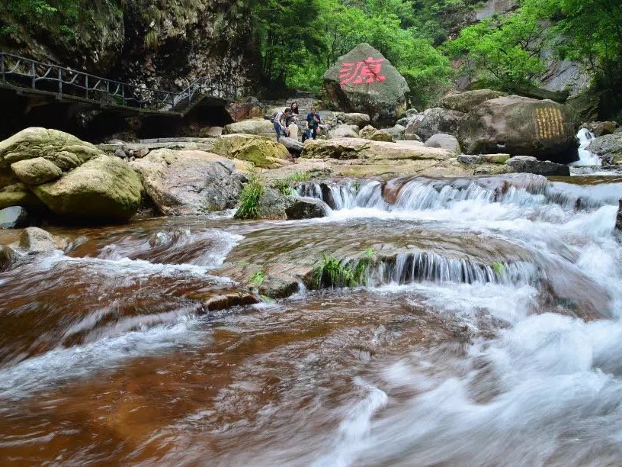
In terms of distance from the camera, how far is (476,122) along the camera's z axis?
13.8m

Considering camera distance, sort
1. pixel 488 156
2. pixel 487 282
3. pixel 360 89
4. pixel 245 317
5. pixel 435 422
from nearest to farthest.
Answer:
pixel 435 422 < pixel 245 317 < pixel 487 282 < pixel 488 156 < pixel 360 89

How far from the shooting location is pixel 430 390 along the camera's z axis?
264 cm

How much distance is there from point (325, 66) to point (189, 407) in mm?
30581

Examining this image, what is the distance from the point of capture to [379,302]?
4.08m

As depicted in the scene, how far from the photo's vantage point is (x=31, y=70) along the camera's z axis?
48.2 ft

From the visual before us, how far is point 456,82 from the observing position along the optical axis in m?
35.6

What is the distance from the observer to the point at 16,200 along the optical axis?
24.5 feet

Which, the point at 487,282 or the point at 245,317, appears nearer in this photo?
the point at 245,317

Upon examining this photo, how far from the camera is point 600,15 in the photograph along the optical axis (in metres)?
15.4

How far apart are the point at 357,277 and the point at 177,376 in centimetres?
239

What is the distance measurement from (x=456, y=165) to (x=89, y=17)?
48.2 feet

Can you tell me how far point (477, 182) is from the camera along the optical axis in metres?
8.85

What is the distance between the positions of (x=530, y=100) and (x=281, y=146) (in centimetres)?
788

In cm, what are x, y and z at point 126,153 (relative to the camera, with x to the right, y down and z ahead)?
(-550, -237, 1304)

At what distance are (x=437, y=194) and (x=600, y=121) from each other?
46.4 feet

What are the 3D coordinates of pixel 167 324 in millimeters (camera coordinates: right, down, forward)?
(-1186, 753, 3610)

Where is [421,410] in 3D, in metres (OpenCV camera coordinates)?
(0.63, 1.00, 2.43)

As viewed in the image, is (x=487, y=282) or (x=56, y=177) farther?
(x=56, y=177)

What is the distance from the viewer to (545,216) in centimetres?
721

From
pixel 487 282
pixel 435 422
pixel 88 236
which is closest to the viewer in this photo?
pixel 435 422

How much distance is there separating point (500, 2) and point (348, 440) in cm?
4510

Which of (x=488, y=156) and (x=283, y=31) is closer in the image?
(x=488, y=156)
